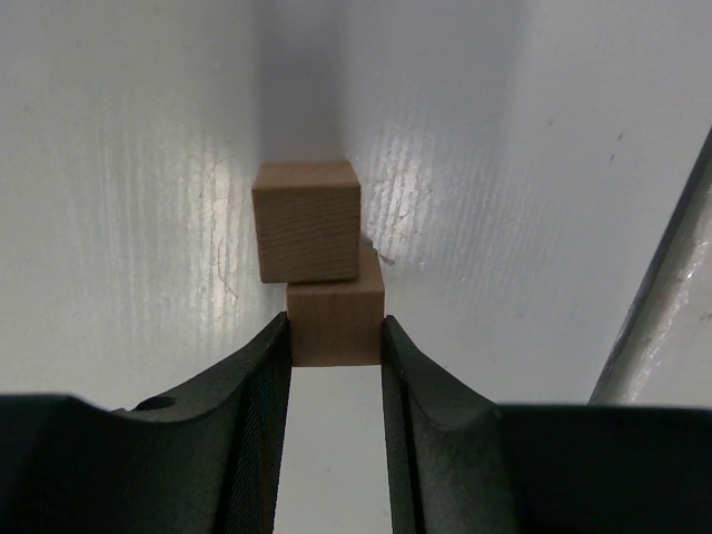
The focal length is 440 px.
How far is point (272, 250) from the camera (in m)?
0.125
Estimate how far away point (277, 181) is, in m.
0.121
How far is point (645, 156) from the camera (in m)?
0.155
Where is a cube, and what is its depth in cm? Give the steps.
Pixel: (307, 203)
Edge pixels: (256, 222), (359, 222)
Size in pixels = 359 - 256 = 103 px
True size ~ 2.9 cm
Depth = focal length * true size / size in pixels = 440 * 2.9 / 103 = 12.4 cm
